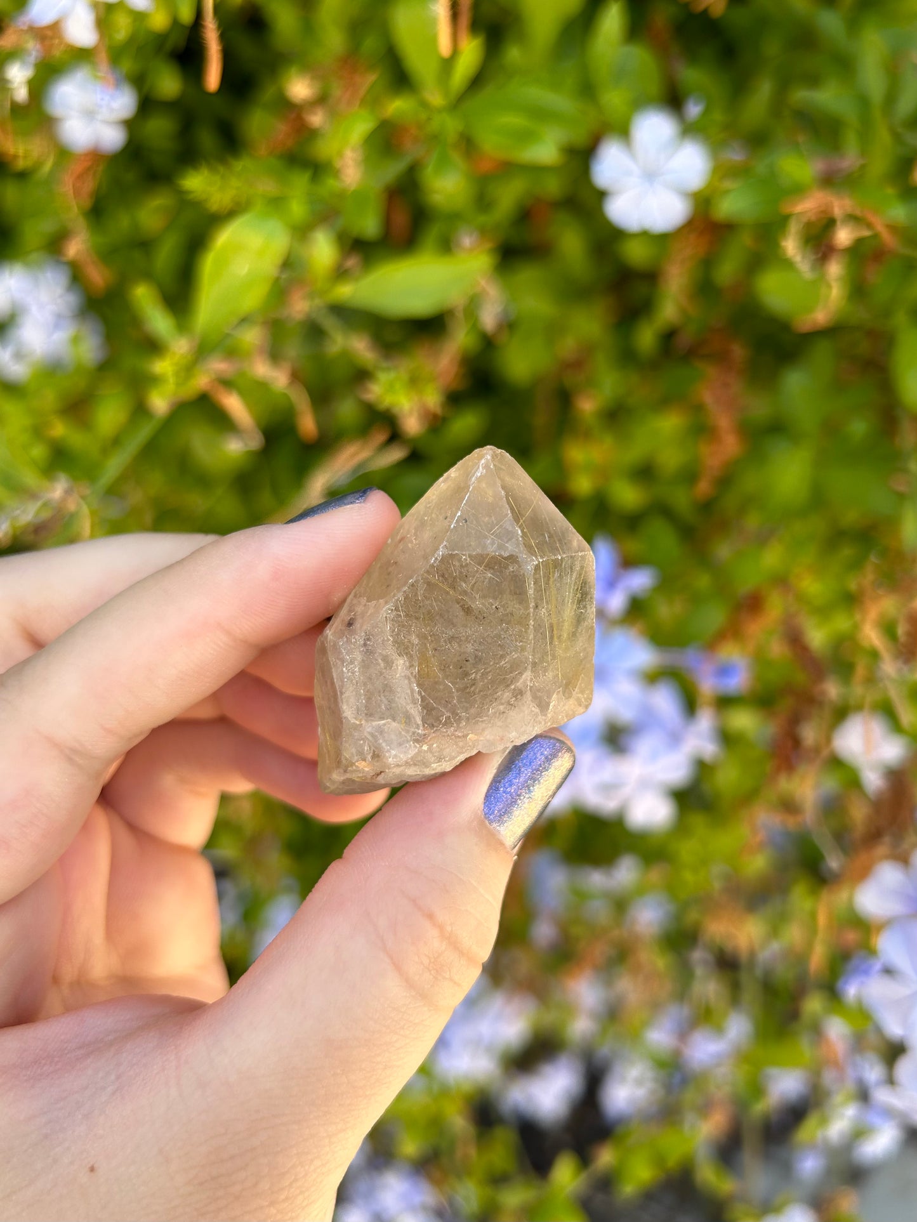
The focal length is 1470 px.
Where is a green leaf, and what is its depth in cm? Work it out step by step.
Pixel: (417, 285)
Edges: (339, 299), (492, 266)
Size in the image = sqrt((492 - 339)^2 + (299 - 266)^2) = 157 px
Real size ≈ 3.3 cm
Distance from the camera = focal length * real size / size in the image = 1470 * 3.3 / 157 = 30.9 cm
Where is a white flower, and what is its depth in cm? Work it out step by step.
Pixel: (650, 174)
Edges: (627, 231), (674, 115)
Size in the image = sqrt((674 - 627)^2 + (231 - 115)^2) = 125 px
Real size ≈ 2.6 cm
Distance from the camera = focal length * real size / size in the image = 1470 * 2.6 / 125 = 30.6 cm
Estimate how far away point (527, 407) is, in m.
0.378
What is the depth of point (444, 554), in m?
0.258
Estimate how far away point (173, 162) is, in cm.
36.2
